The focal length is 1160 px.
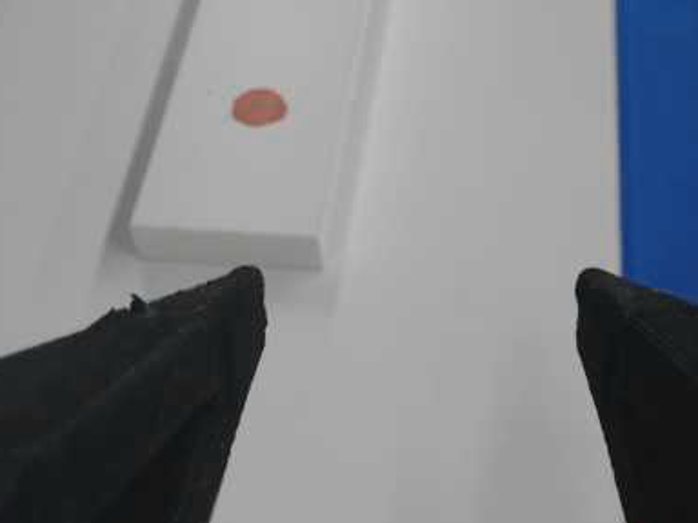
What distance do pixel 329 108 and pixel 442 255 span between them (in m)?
0.056

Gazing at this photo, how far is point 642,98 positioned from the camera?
37.4 cm

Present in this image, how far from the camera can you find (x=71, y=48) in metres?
0.385

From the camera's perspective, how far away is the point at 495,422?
0.297 m

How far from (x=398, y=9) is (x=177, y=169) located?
111 millimetres

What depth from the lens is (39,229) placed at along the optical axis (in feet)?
1.111

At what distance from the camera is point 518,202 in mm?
343

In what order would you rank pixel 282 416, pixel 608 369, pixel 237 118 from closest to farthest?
pixel 608 369
pixel 282 416
pixel 237 118

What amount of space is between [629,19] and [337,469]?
201mm

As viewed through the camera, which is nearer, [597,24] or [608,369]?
[608,369]

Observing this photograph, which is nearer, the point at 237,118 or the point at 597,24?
the point at 237,118

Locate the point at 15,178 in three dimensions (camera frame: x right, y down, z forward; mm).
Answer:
(-100, -25, 351)

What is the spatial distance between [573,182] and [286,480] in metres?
0.128

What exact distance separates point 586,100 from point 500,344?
0.329ft

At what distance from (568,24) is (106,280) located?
0.179 metres

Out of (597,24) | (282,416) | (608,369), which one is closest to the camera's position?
(608,369)

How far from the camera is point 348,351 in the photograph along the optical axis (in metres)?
0.311

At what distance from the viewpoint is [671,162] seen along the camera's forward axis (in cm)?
35.6

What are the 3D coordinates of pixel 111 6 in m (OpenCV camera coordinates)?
(-0.081, -0.087, 0.397)

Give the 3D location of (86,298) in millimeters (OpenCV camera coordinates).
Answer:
(-72, 10, 323)

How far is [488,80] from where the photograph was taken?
375 millimetres

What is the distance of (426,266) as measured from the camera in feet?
1.081

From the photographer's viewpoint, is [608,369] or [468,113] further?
[468,113]
